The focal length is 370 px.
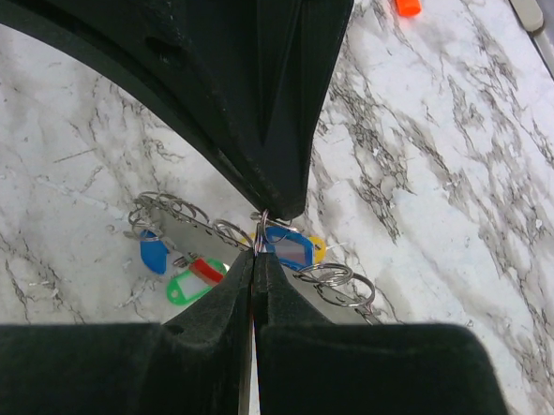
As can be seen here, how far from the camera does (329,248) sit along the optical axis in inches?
12.76

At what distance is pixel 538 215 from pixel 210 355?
0.468 meters

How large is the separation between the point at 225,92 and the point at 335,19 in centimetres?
4.5

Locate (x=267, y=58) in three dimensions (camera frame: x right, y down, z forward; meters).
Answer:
(-0.003, -0.043, 0.107)

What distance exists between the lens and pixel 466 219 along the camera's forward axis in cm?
37.6

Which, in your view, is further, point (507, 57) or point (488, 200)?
point (507, 57)

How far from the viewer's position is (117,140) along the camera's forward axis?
0.298 meters

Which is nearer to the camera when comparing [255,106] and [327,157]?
[255,106]

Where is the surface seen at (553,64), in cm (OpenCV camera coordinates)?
(36.9, -19.2, 49.3)

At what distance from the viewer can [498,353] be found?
34.3 cm

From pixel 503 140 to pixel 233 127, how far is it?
1.394 ft

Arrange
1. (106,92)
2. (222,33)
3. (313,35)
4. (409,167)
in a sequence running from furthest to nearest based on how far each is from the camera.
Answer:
(409,167), (106,92), (313,35), (222,33)

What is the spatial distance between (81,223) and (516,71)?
0.520m

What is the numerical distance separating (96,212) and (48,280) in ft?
0.191

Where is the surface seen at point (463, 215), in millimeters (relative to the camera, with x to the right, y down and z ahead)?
(190, 9, 376)

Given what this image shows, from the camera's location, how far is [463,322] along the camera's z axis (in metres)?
0.341

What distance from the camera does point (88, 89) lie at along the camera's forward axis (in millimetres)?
303

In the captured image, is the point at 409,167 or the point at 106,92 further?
the point at 409,167

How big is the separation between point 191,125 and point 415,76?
37.5 centimetres

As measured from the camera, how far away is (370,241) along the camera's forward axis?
1.107 ft

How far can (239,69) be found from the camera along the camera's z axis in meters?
0.102

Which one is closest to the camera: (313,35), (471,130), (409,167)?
(313,35)

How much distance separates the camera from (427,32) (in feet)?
1.435
